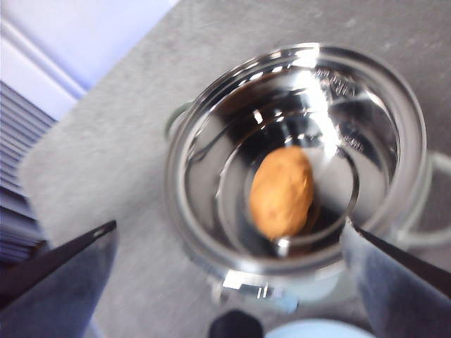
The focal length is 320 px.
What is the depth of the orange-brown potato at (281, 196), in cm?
32.0
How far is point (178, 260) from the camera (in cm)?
42.7
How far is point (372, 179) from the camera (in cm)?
31.5
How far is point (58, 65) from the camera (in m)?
1.250
